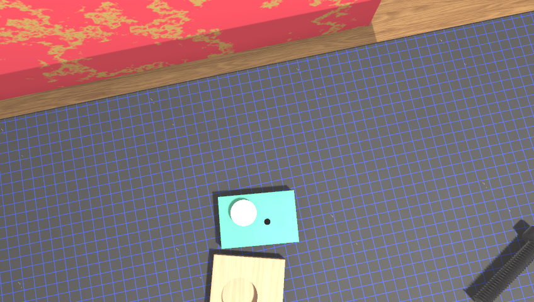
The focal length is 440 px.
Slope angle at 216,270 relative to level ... 0 degrees
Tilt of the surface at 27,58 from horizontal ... 90 degrees
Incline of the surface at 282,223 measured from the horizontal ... 0 degrees
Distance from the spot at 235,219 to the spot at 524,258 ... 29 centimetres
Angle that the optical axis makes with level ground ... 80 degrees
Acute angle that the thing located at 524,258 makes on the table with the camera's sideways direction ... 42 degrees
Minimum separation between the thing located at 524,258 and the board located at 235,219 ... 18 centimetres
